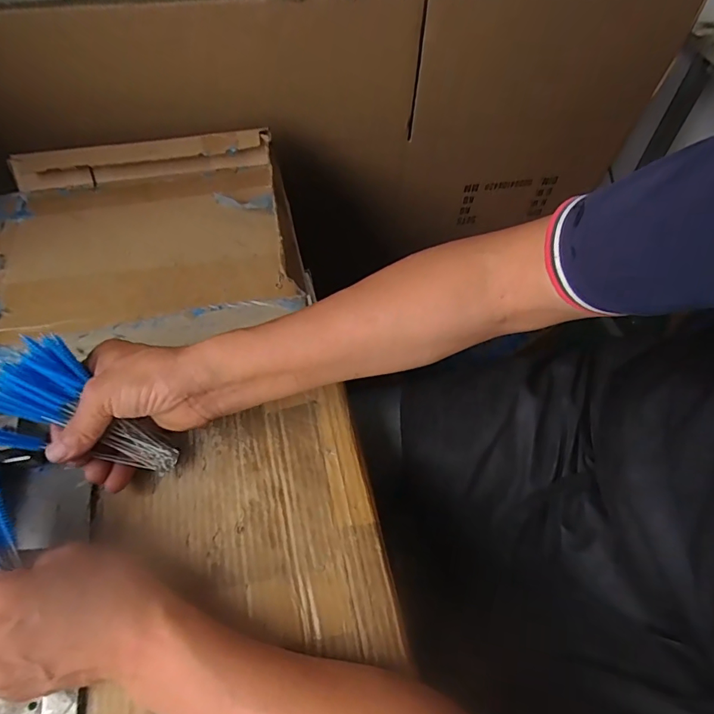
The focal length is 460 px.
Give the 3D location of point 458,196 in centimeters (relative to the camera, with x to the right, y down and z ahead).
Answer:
(20.3, -31.6, 91.8)

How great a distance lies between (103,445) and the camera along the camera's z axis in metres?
0.37

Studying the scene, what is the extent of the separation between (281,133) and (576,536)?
71.7 centimetres

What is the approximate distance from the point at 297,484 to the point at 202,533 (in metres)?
0.08

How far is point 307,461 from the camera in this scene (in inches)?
15.75

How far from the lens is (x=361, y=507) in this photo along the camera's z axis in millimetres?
376

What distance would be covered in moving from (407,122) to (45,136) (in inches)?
20.48

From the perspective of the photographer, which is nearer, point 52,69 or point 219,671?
point 219,671

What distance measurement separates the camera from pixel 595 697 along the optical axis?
0.37m

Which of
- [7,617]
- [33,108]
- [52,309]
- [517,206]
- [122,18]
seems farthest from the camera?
[517,206]

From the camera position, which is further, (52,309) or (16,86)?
(16,86)

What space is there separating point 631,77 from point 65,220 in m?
0.90

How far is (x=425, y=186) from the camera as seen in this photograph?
2.927 feet

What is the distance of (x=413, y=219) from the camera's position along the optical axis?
95.5 centimetres

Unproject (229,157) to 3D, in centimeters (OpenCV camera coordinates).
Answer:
(-16.6, -26.1, 62.8)

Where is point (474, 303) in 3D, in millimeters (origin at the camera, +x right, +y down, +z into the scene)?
(87, -40, 340)

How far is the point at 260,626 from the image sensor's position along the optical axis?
324 mm

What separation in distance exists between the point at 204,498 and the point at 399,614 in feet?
0.58

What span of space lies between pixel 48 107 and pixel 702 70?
1.09 m

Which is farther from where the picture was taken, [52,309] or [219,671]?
[52,309]

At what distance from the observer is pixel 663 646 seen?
0.36 m

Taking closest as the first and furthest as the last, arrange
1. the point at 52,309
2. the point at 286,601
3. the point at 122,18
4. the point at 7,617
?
the point at 7,617 < the point at 286,601 < the point at 52,309 < the point at 122,18

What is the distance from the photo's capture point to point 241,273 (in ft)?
1.72
